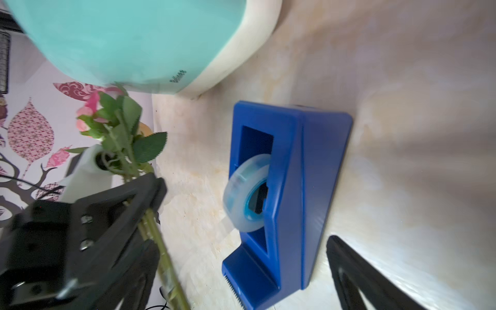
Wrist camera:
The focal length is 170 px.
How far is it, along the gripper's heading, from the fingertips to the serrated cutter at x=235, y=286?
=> 1.3 centimetres
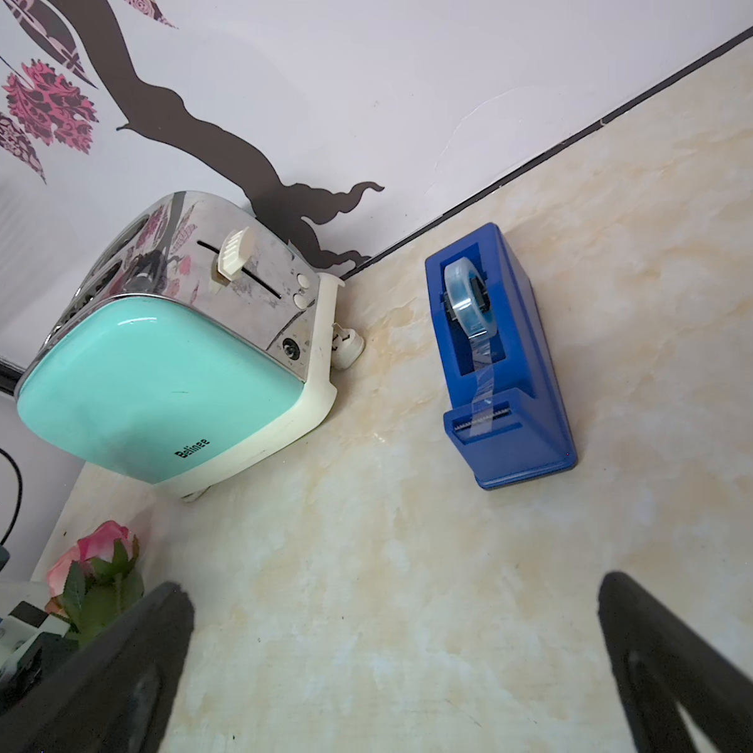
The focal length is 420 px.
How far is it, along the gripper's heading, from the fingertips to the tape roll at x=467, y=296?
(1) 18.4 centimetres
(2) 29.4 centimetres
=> 1
